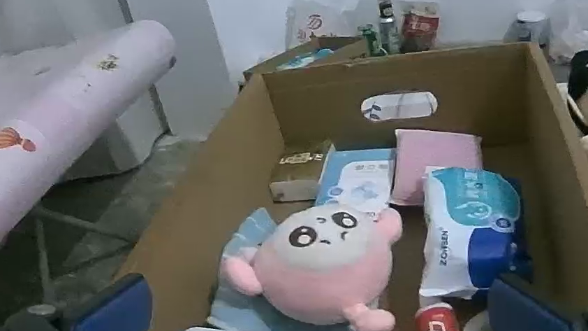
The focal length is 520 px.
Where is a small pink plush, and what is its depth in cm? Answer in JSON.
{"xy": [321, 268], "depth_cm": 32.5}
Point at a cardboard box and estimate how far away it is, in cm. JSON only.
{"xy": [499, 94], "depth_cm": 48.3}
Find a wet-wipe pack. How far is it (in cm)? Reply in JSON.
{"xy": [473, 208], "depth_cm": 36.1}
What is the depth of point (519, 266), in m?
0.325
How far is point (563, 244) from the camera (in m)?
0.312
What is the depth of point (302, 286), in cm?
32.7
